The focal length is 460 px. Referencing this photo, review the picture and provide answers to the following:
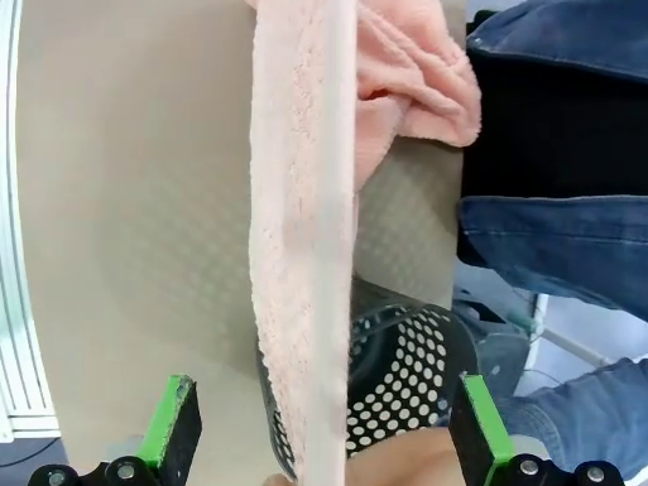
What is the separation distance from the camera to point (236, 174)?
54.5cm

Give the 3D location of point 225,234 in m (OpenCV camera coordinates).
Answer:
(-0.121, -0.011, 0.554)

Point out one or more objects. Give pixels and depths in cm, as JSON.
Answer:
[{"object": "basket", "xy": [402, 375], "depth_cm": 61.1}]

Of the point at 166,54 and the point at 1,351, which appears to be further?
the point at 1,351

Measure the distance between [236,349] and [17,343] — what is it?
38.0 cm

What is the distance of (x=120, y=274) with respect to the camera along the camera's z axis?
0.520 m

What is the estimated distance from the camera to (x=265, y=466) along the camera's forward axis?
2.118ft

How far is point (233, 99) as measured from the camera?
524 mm

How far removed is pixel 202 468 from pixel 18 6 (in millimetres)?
761

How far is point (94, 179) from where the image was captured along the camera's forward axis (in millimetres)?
487

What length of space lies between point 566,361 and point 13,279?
7.551 ft

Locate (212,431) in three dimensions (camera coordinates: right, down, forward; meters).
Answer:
(-0.159, 0.269, 0.603)

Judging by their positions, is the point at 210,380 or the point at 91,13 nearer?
the point at 91,13

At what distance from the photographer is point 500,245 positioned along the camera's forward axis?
22.67 inches

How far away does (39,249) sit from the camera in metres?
0.478

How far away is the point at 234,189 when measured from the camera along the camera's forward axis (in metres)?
0.547

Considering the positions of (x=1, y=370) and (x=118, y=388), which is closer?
(x=118, y=388)

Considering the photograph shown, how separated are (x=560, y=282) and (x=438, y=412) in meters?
0.221
